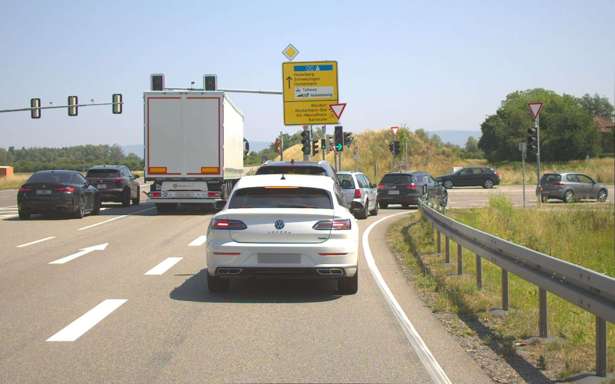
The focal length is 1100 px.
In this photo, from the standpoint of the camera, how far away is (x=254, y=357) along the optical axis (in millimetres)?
8803

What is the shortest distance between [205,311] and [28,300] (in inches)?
90.5

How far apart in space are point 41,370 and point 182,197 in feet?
88.7

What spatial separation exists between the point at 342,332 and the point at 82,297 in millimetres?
3959

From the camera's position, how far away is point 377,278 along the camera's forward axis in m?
15.1

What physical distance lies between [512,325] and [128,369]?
439 cm

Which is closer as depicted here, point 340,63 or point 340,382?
point 340,382

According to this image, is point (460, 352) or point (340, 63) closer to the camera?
point (460, 352)

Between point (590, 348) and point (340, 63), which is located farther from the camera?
point (340, 63)

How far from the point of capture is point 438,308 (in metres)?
12.3

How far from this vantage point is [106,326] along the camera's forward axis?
10540mm

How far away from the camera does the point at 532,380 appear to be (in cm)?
811

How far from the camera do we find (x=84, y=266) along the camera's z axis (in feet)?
55.8

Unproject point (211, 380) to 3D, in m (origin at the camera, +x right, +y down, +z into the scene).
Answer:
(-0.68, 1.38, 7.91)

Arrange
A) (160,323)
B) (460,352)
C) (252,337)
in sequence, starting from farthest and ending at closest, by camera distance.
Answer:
(160,323)
(252,337)
(460,352)

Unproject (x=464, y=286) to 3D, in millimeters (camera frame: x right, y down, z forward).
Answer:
(2070, 1279, 14288)

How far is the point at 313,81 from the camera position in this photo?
52.0 meters

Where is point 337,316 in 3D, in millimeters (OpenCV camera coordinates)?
(331, 1333, 11418)

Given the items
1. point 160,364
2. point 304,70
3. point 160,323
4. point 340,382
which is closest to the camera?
point 340,382

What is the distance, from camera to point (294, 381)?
787 centimetres

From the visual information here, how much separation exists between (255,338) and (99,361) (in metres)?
1.61

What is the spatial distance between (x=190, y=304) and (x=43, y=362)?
366cm

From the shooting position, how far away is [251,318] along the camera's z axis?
1106 centimetres
